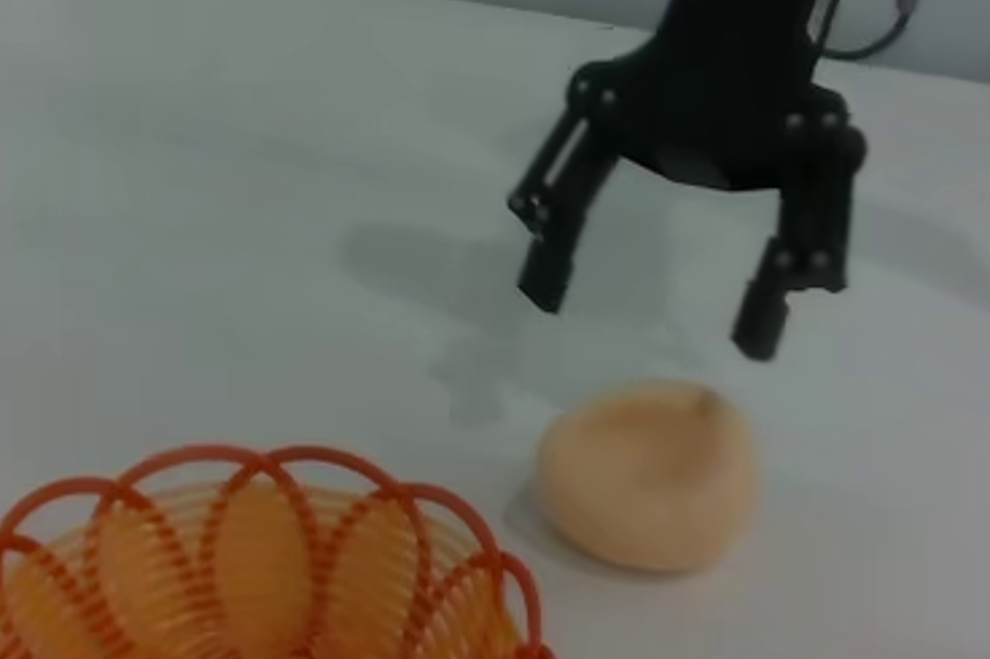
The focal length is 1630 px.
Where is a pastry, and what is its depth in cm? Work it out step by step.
Pixel: (644, 474)
Edge pixels: (531, 478), (759, 478)
Size in the image = 759 - 531 = 228 px
True size ~ 6.3 cm
Distance from the camera = focal length * true size / size in the image = 1630 * 6.3 / 228 = 45.0 cm
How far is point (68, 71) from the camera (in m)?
0.767
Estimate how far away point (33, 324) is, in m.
0.553
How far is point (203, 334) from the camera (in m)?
0.560
